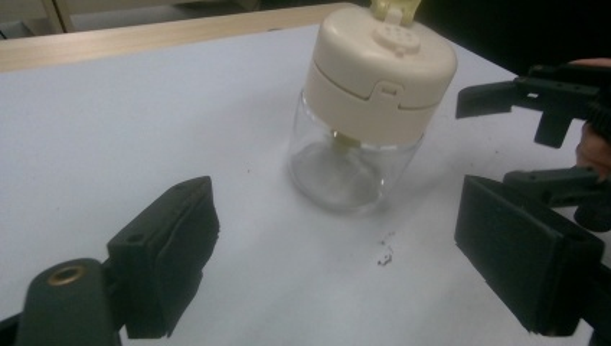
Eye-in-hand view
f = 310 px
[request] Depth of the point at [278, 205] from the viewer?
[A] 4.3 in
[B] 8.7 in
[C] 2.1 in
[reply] B
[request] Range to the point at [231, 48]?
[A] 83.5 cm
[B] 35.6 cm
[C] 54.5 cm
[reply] B
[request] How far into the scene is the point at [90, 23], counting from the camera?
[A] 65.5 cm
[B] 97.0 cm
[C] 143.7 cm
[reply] C
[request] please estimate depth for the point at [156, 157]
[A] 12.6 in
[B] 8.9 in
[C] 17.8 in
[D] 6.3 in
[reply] B
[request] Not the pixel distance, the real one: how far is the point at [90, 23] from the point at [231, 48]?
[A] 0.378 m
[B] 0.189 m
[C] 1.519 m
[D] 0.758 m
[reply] C
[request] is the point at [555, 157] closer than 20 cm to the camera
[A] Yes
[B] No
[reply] B
